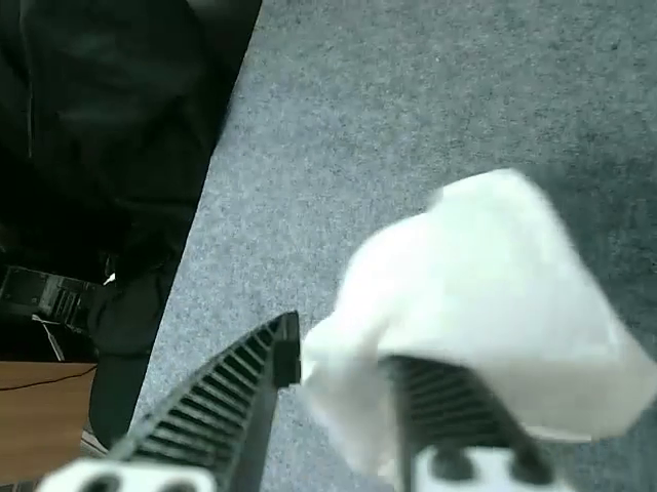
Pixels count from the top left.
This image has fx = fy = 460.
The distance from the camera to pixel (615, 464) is 26.1 cm.
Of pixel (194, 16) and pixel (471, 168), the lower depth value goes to pixel (471, 168).
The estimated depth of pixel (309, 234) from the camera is 38.9 cm.
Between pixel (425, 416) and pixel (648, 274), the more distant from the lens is pixel (648, 274).
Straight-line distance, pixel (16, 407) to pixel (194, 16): 117.0 cm.
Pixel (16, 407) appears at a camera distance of 119.9 cm.
